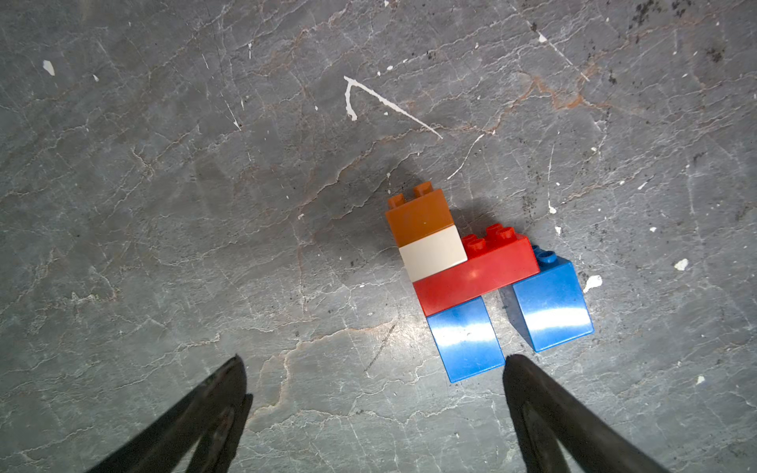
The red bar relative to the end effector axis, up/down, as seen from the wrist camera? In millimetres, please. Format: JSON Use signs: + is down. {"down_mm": -6}
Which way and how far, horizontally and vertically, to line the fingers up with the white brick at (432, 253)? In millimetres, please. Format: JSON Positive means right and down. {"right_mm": 28, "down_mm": -15}
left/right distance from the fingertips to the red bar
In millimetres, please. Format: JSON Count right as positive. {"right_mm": 51}
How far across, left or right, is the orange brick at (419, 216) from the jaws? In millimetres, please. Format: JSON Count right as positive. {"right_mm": 21}
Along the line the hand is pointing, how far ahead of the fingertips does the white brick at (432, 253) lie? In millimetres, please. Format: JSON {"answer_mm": 55}
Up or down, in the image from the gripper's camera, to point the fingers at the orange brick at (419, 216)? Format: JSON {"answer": "up"}
